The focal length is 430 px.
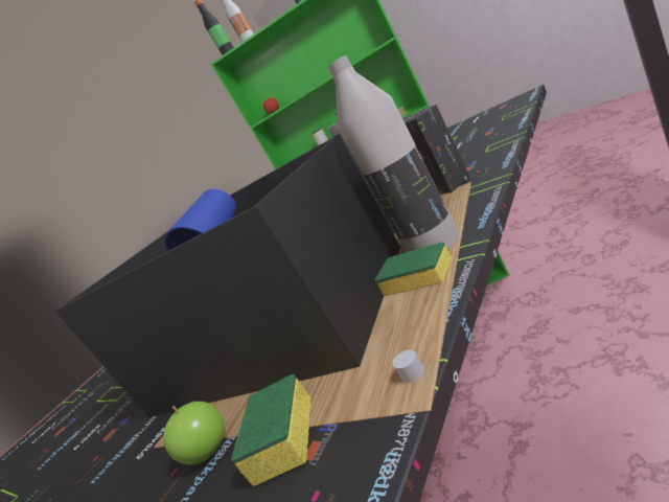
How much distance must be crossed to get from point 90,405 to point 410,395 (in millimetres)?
786

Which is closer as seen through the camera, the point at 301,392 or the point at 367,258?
the point at 301,392

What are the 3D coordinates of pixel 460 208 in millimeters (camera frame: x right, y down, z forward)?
(223, -75, 757)

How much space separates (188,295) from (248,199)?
30.0 centimetres

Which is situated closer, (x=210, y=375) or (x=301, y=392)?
(x=301, y=392)

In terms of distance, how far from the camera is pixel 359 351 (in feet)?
1.669

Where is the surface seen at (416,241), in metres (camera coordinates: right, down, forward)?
(0.124, -0.015, 0.645)

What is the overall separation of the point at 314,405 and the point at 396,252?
0.322 m

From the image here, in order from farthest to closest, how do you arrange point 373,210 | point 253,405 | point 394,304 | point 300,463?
point 373,210 > point 394,304 > point 253,405 > point 300,463

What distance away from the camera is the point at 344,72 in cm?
58.8

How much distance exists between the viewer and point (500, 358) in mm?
1599

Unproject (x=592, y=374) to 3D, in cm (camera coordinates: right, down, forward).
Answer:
(80.0, 38.5, 133.0)

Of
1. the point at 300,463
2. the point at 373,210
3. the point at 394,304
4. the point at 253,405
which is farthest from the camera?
the point at 373,210

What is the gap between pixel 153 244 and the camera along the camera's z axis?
31.40 inches

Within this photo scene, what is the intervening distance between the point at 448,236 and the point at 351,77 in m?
0.269

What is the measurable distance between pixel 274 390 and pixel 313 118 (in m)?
1.734

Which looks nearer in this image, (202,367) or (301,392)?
(301,392)

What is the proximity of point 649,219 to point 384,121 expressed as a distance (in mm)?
1801

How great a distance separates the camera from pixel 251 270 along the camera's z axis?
1.565ft

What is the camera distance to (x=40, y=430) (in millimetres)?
935

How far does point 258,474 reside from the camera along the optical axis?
41.0cm

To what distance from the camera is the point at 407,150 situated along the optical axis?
0.604m

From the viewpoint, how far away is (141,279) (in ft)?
1.761
